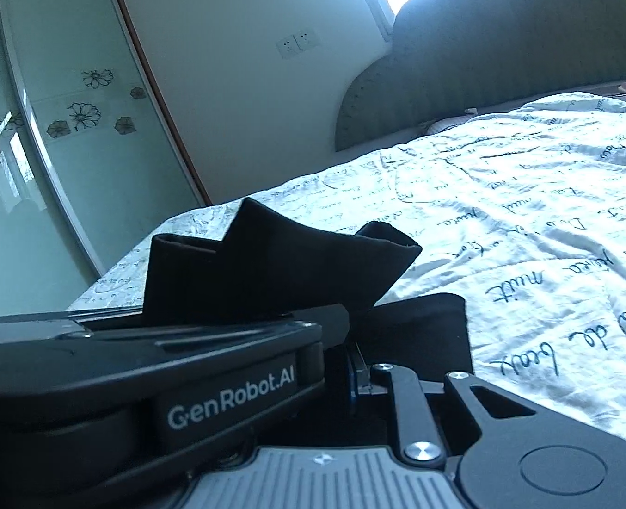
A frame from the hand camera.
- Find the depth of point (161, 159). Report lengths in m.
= 1.521
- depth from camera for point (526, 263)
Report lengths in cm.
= 21.6
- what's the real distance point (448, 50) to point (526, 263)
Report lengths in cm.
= 131.8
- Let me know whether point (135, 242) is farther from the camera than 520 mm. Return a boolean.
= True
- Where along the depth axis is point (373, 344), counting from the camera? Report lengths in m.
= 0.174
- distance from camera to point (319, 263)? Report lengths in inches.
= 3.9
